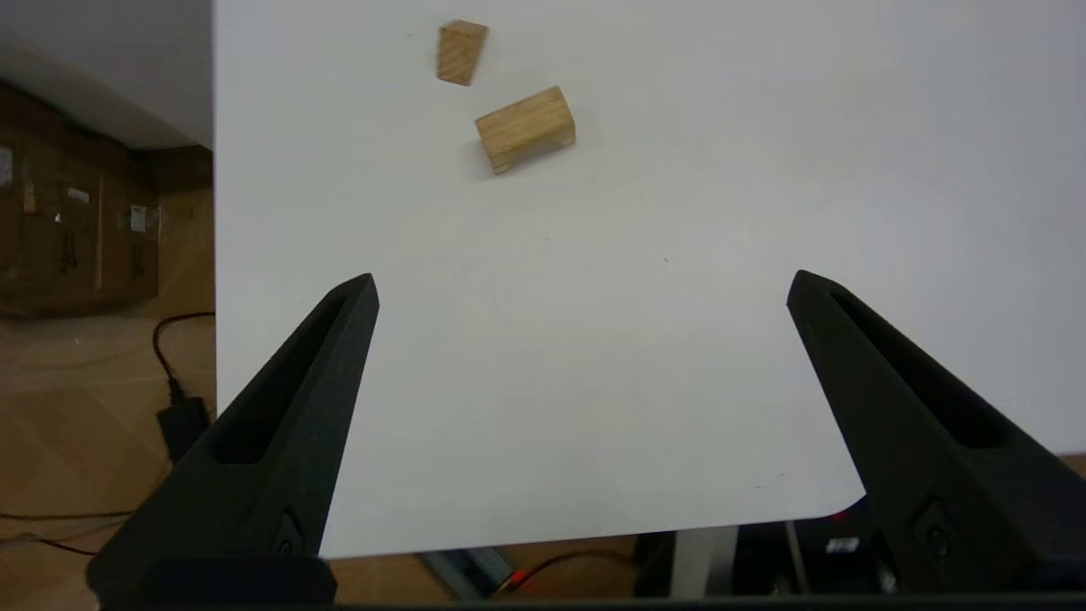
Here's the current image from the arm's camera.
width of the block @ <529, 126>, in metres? 0.033
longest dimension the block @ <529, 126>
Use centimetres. 5.9
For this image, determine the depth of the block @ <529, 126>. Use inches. 13.7
